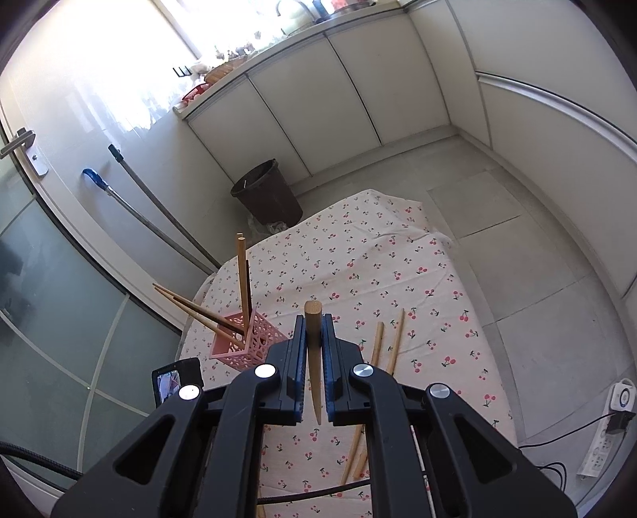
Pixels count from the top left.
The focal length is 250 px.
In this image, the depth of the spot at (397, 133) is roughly 104.9 centimeters.
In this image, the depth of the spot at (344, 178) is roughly 124.5 centimeters.
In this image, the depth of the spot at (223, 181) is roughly 118.1 centimeters.
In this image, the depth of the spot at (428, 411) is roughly 5.9 centimeters.
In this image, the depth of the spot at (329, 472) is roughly 22.1 centimeters.
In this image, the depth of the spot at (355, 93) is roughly 91.2 centimeters.
